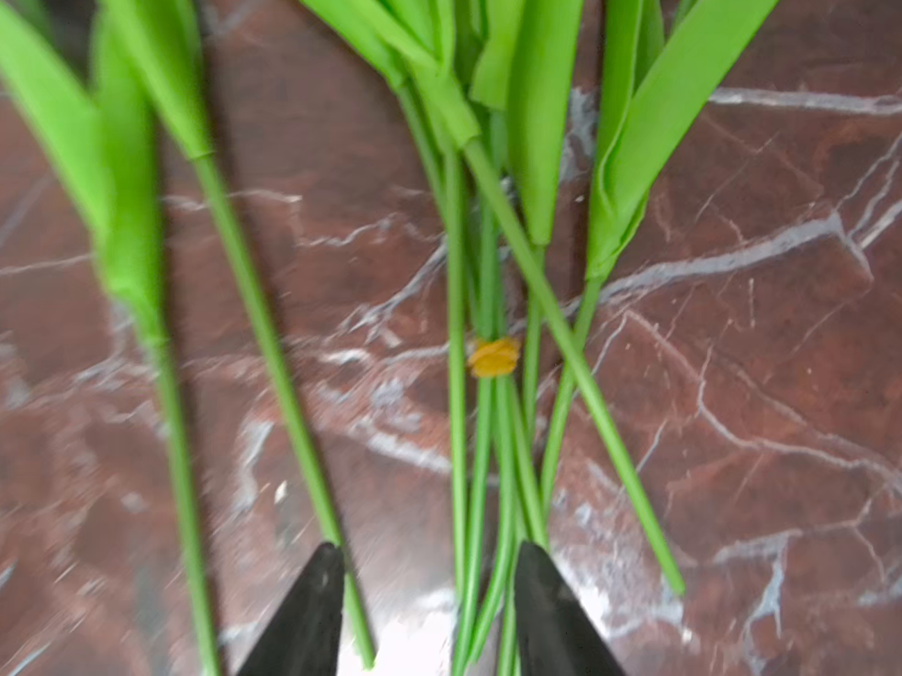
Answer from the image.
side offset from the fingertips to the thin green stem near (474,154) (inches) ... 0.6 to the right
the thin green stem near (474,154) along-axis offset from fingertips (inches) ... 2.6
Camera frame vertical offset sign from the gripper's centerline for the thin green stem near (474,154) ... up
